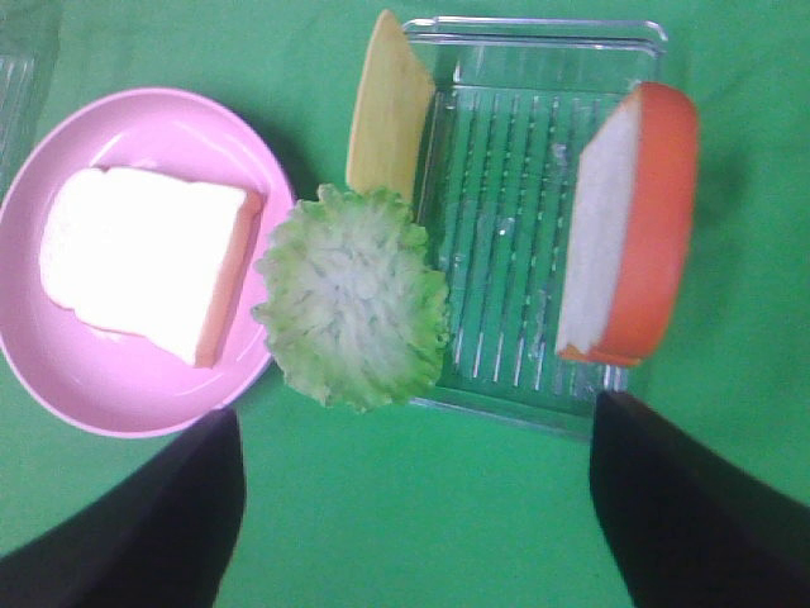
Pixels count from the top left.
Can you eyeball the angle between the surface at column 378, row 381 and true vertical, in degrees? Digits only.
44

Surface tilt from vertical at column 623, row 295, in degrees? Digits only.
68

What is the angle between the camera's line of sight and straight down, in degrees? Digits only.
16

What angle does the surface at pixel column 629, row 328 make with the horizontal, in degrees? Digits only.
43

